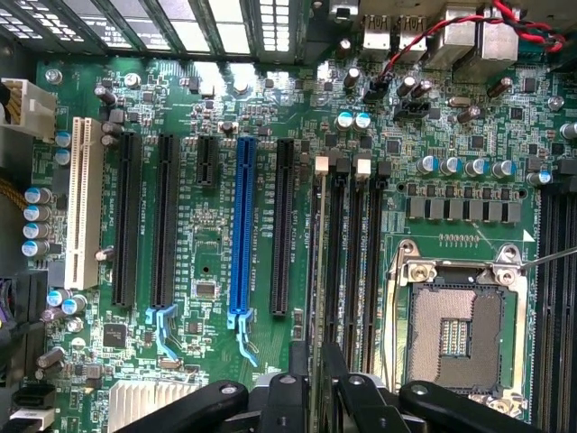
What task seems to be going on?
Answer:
Working on computer hardware, perhaps handling a memory module
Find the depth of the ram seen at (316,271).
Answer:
189 mm
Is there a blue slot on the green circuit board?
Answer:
Yes, there is.
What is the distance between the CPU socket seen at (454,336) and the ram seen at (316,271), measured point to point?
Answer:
83 mm
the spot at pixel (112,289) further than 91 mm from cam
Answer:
yes
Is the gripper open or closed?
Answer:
The gripper looks nearly closed, with its black parts close together at the bottom of the view.
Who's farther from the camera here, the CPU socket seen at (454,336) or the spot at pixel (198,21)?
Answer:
the CPU socket seen at (454,336)
